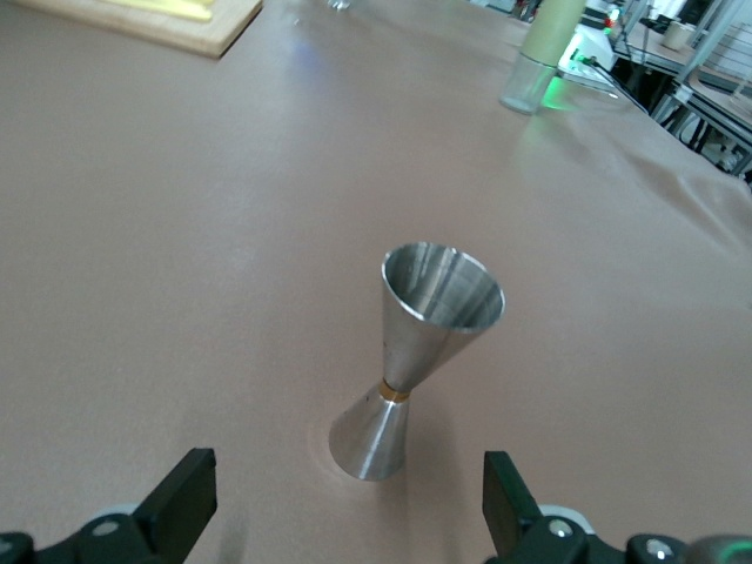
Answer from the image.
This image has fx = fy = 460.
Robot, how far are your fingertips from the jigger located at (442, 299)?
73 millimeters.
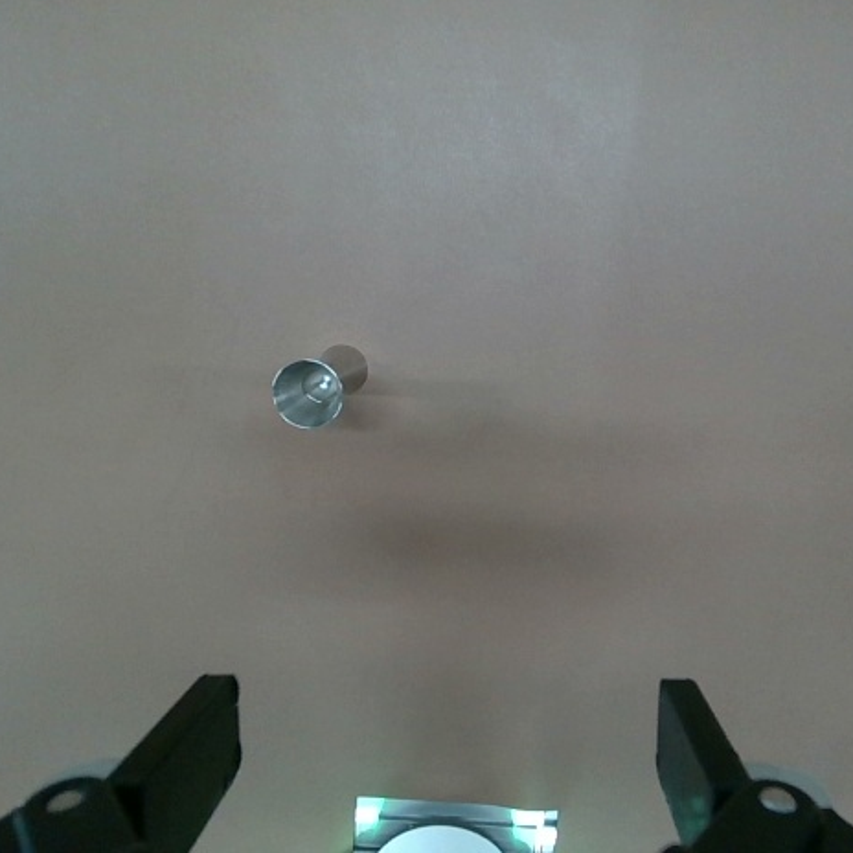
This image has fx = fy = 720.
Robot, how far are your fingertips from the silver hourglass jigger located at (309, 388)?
361 millimeters.
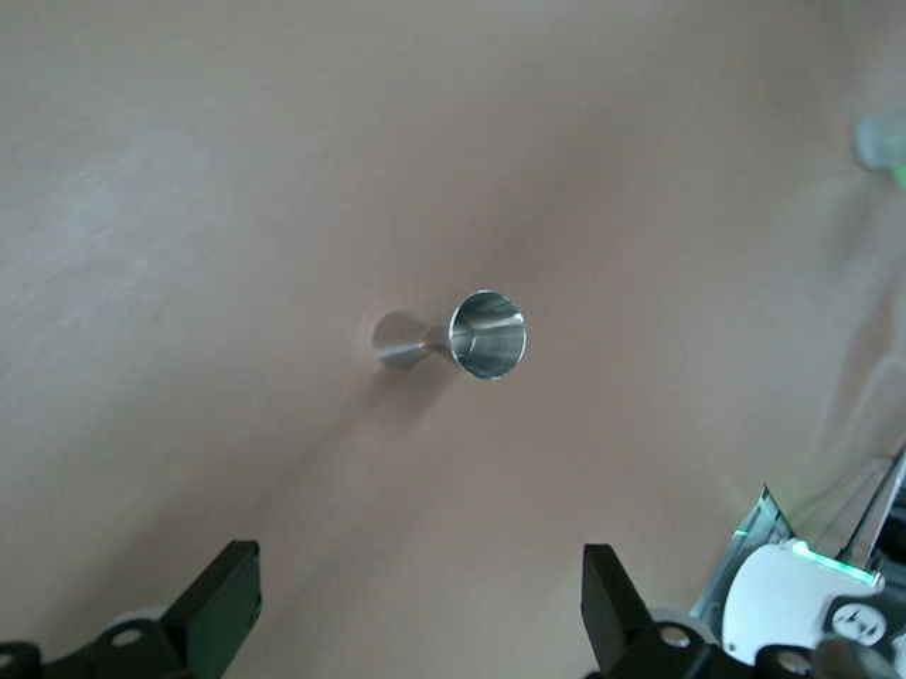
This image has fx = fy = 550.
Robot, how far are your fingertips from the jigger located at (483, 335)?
174 millimeters.
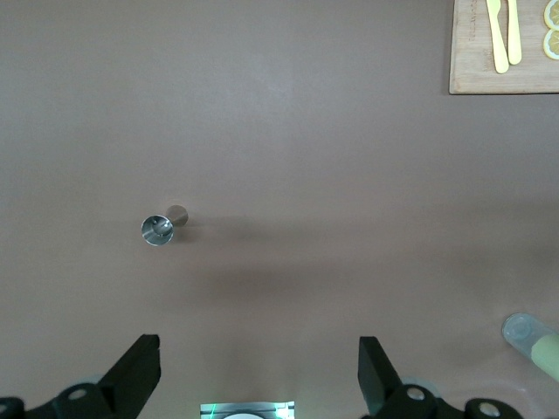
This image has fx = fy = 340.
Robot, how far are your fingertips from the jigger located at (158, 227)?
400 millimeters.
